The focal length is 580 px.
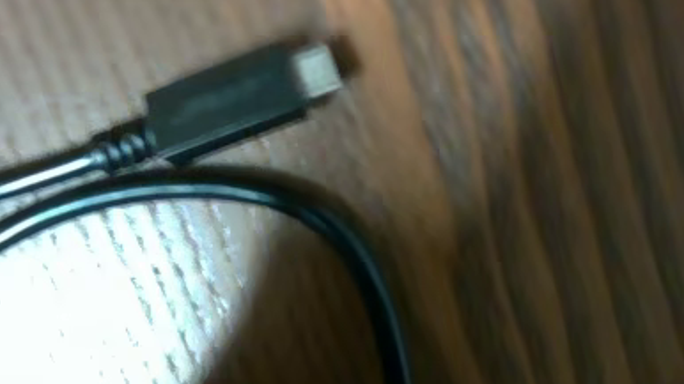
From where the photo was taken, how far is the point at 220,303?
9.1 centimetres

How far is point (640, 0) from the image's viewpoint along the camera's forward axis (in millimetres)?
89

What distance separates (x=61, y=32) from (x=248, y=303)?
0.049 m

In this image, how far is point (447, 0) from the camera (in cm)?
8.8

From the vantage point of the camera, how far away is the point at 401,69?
0.089 metres

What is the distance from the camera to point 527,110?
0.090 m

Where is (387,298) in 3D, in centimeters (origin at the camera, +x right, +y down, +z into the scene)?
(0.7, 1.7, 9.1)

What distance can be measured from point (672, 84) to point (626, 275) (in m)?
0.031

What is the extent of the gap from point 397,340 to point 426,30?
0.158ft

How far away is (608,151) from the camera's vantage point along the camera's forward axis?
91 millimetres

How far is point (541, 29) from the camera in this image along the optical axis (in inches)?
3.50

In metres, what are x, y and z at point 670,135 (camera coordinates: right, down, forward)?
(0.051, -0.009, 0.092)

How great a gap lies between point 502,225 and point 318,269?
0.030 metres

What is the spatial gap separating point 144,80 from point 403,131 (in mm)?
40

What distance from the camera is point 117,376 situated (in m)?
0.092

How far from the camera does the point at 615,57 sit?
90mm

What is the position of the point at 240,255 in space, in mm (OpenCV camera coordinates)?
(-16, 10, 91)
